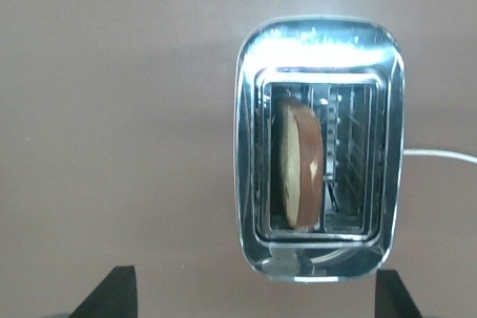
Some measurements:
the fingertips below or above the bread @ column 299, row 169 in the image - below
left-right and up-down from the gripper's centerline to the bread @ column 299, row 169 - right 1in, up 0in
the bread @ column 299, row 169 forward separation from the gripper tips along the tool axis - 6in
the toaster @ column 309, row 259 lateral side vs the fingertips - right
